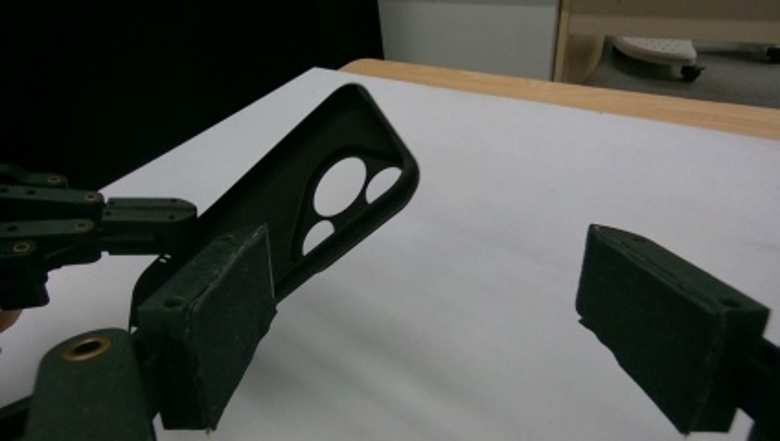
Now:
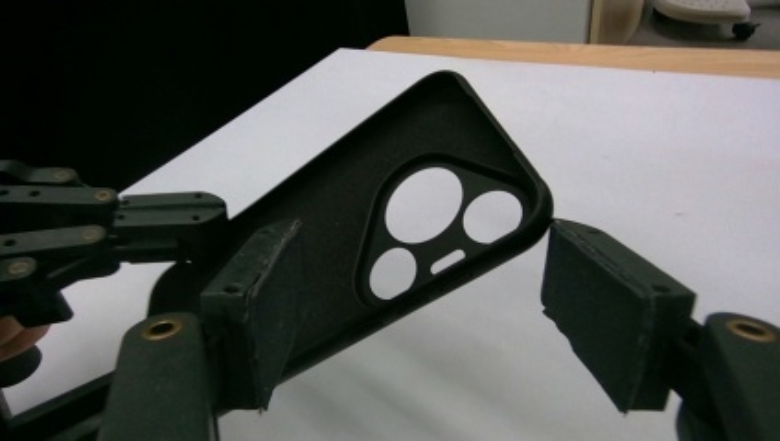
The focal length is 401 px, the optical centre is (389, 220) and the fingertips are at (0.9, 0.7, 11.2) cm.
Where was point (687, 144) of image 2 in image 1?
[624, 182]
